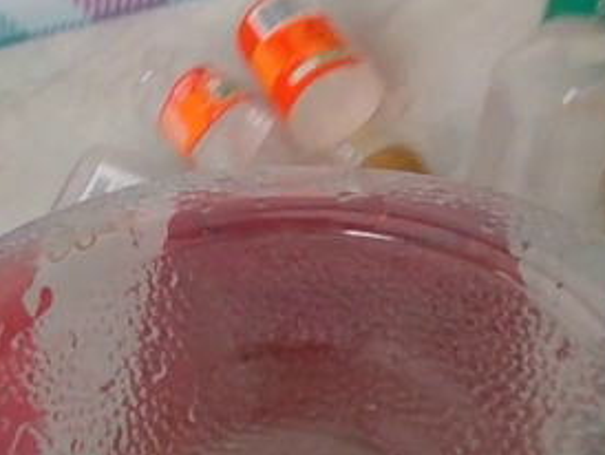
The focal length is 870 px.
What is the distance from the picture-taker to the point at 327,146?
1.580 feet

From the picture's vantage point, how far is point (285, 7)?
0.492m

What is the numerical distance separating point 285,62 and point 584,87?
6.29 inches

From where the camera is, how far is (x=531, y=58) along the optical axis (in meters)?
0.398

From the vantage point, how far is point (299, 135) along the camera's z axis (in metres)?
0.480

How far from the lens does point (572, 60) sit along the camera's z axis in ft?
1.290

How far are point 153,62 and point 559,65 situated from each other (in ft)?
1.112

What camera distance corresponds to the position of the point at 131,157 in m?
0.608

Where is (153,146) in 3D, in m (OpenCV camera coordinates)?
(-0.104, -0.056, 0.601)

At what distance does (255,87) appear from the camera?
566mm

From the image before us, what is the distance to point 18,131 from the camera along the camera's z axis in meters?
0.702

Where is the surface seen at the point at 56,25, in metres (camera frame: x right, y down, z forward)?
(-0.218, -0.179, 0.761)

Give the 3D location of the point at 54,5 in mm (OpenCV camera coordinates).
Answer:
(-212, -189, 730)

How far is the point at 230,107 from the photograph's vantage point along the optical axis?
49.9 centimetres
